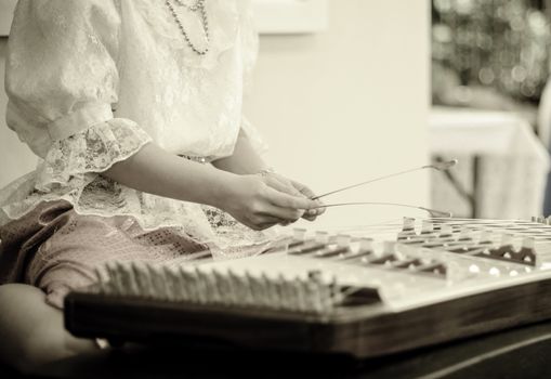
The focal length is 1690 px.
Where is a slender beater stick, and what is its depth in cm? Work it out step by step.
Position in the image: (434, 167)
Edge pixels: (312, 197), (457, 160)
Apparent size = sqrt((457 - 312)^2 + (197 - 160)^2) = 150 px
Actual size: about 23.0 cm
Distance from the camera = focal length * actual size / apparent size = 1690 * 23.0 / 150 = 259.1 cm
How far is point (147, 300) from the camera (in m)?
2.09
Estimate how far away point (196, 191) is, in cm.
250.9
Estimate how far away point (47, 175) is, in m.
2.57
